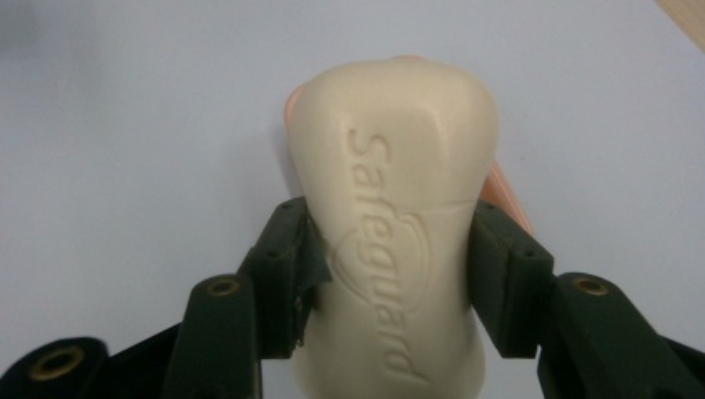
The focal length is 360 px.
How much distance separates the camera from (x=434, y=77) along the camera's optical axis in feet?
0.267

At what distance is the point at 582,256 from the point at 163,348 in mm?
196

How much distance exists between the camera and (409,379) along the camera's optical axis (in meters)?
0.084

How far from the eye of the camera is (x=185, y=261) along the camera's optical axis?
0.175 m

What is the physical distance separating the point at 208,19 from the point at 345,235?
208 mm

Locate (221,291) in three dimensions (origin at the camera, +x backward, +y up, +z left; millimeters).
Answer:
(-67, -17, 24)

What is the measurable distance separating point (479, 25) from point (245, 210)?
0.624 feet

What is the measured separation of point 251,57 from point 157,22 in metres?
0.066

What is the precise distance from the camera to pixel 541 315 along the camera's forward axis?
73 millimetres

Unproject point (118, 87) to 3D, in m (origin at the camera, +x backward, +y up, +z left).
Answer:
(-0.207, 0.065, 0.134)

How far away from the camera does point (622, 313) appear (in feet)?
0.198

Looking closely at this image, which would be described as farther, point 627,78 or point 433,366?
point 627,78

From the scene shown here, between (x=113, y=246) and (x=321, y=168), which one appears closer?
(x=321, y=168)

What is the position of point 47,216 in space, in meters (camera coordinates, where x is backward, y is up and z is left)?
(-0.179, -0.008, 0.152)

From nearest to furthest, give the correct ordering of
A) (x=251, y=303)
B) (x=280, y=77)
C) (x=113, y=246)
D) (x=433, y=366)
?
(x=251, y=303), (x=433, y=366), (x=113, y=246), (x=280, y=77)

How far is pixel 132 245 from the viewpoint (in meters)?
0.177

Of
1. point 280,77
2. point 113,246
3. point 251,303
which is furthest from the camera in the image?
point 280,77

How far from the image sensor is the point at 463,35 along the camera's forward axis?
23.2cm

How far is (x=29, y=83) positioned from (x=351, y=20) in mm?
192

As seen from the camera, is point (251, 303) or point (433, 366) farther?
point (433, 366)

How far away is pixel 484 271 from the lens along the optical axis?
0.270ft

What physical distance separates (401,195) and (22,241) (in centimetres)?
19.7

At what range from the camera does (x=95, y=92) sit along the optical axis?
0.672 ft
